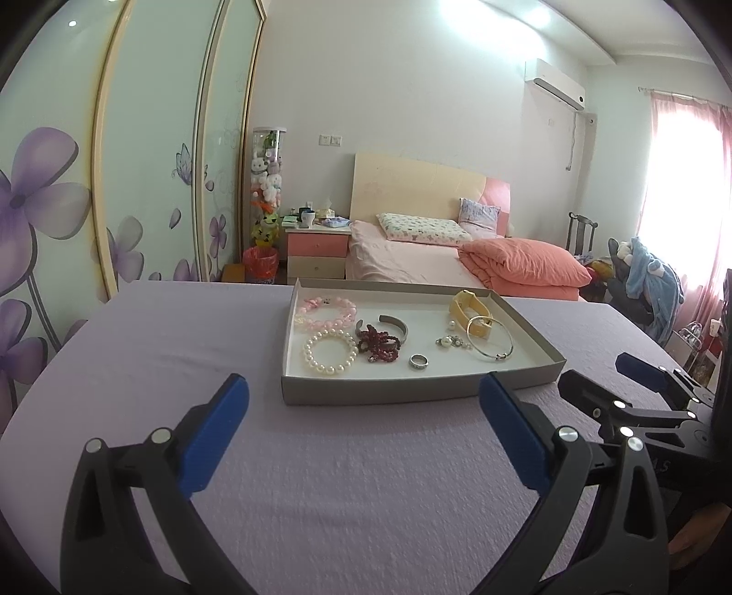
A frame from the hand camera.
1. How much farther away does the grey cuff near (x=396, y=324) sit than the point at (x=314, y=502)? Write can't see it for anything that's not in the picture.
around 21.8cm
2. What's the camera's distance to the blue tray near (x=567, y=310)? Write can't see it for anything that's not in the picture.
can't see it
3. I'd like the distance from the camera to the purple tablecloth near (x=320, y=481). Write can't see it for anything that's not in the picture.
around 17.1cm
